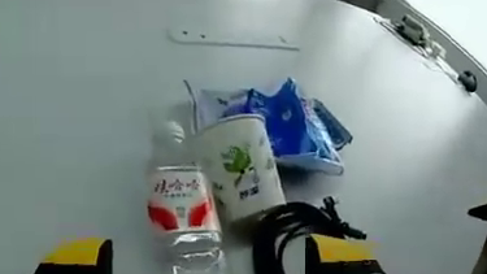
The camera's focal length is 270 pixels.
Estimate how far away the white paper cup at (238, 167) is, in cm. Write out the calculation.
Real size: about 8.2 cm
Endpoints: (222, 119), (254, 214)
Size in pixels = sqrt((254 - 222)^2 + (214 - 119)^2) = 100 px
Distance from the camera = focal length * real size / size in pixels = 270 * 8.2 / 100 = 22.1 cm
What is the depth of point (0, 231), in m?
0.167
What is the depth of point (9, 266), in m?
0.150
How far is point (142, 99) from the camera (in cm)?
32.7
